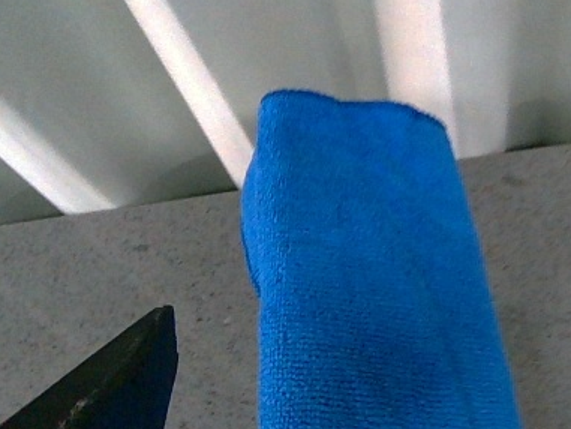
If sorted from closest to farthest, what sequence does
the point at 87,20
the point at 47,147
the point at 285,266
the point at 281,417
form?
the point at 281,417
the point at 285,266
the point at 87,20
the point at 47,147

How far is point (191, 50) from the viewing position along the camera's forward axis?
349 millimetres

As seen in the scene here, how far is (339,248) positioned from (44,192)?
331 millimetres

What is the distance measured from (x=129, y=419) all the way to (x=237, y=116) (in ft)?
1.061

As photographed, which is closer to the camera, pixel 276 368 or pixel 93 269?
pixel 276 368

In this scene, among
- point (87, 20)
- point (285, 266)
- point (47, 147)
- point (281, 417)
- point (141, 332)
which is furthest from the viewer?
point (47, 147)

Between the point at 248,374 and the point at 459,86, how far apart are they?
0.225 metres

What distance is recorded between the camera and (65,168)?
461 mm

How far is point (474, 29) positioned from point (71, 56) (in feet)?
0.862

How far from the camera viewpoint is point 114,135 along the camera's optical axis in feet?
1.538

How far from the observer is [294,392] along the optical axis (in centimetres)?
21.1

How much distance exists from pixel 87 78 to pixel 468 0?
0.862 feet

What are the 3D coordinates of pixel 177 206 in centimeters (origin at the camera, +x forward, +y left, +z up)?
(48.5, 8.4, 0.7)

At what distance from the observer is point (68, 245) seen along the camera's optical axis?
49.5 cm

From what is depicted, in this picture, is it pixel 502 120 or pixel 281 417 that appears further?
pixel 502 120

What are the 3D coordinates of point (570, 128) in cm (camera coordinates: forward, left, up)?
(43.3, -21.7, 6.6)

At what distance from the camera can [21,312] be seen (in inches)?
18.49

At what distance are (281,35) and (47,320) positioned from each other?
267 mm

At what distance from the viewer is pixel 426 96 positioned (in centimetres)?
38.5

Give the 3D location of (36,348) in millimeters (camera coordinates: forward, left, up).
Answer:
(447, 175, -95)

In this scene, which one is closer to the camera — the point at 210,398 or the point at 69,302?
the point at 210,398

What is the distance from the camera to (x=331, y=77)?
41.8cm

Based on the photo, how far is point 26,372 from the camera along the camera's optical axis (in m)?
0.438
